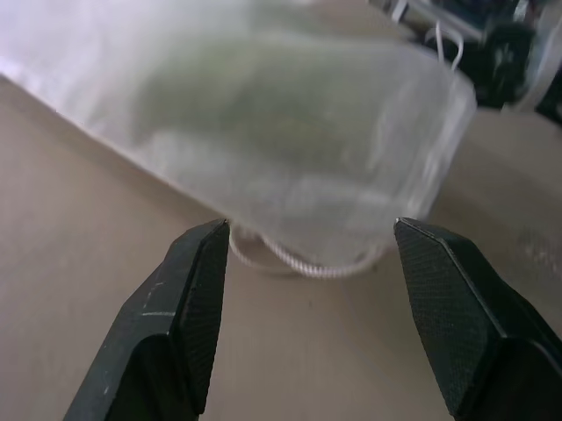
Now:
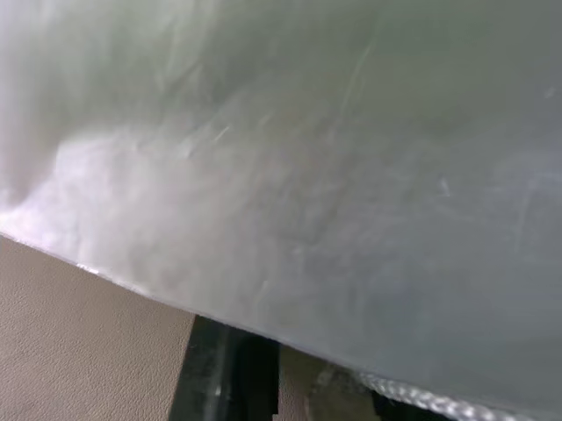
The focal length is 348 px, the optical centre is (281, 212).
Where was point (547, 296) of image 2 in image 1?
[353, 223]
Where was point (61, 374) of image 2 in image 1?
[89, 229]
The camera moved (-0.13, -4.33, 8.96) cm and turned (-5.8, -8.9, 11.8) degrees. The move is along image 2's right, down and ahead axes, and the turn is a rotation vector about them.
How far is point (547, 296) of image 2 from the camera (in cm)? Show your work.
Match in image 1: (353, 223)
Lens distortion: small
With the camera's turn undone = (353, 223) rotated by (5.8, 8.9, -11.8) degrees = (409, 166)
Disparity in x = 409 - 547 = -138 px
Pixels from centre = 409 - 281 = 128 px
Depth = (focal length × move right - pixels from centre × move ahead) / disparity = (348 × (-0.13) - 128 × 8.96) / (-138) = (-45.24 - 1146.88) / (-138) = -1192.12 / (-138) = 8.6 cm
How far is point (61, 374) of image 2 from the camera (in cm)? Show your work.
Match in image 1: (89, 229)
Lens distortion: small
With the camera's turn undone = (89, 229) rotated by (5.8, 8.9, -11.8) degrees = (158, 225)
Disparity in y = 225 - 374 = -149 px
Pixels from centre = 225 - 212 = 13 px
Depth = (focal length × move down - pixels from centre × move ahead) / disparity = (348 × (-4.33) - 13 × 8.96) / (-149) = (-1506.84 - 116.48) / (-149) = -1623.32 / (-149) = 10.9 cm
